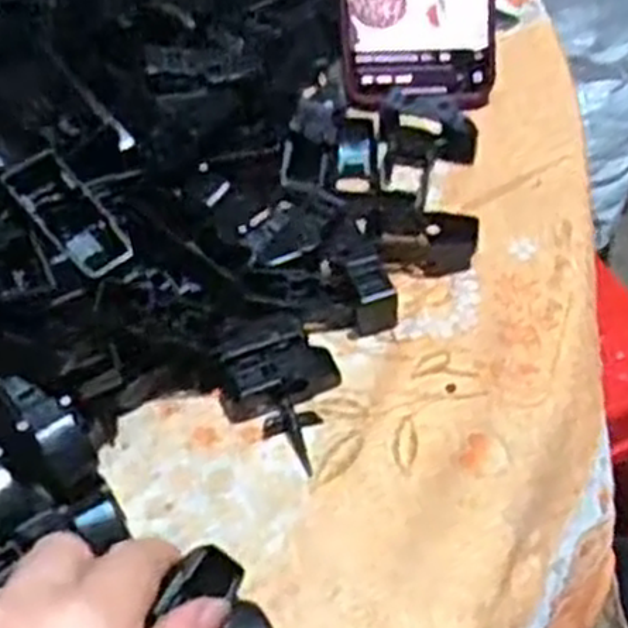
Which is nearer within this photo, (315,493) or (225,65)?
(315,493)

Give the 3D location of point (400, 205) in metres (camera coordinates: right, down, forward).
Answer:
(0.039, -0.047, 0.442)

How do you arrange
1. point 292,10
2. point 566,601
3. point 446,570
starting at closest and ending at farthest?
1. point 446,570
2. point 566,601
3. point 292,10

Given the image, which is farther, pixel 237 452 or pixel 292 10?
pixel 292 10

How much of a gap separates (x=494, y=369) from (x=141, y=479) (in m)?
0.14

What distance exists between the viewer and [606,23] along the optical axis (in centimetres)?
92.2

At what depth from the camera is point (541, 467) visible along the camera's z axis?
1.236ft

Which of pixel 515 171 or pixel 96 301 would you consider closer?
pixel 96 301

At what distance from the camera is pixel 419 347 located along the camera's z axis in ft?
1.33

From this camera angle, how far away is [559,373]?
0.40 meters

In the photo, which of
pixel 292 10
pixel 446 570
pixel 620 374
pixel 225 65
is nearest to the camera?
pixel 446 570

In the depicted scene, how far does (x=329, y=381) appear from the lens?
0.40 meters

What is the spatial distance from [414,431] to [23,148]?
176mm

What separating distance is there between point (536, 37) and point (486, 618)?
1.068 ft

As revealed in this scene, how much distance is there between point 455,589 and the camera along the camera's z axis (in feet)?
1.12

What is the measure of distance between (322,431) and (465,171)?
0.16 meters

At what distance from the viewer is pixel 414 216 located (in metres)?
0.44

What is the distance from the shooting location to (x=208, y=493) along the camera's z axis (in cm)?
37.1

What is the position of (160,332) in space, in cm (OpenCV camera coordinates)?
(-5.5, 0.8, 37.8)

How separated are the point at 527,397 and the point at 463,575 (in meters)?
0.08

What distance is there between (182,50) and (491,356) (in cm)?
18.6

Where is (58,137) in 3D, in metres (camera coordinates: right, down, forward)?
(-0.092, -0.063, 0.391)

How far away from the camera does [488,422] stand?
38.4cm
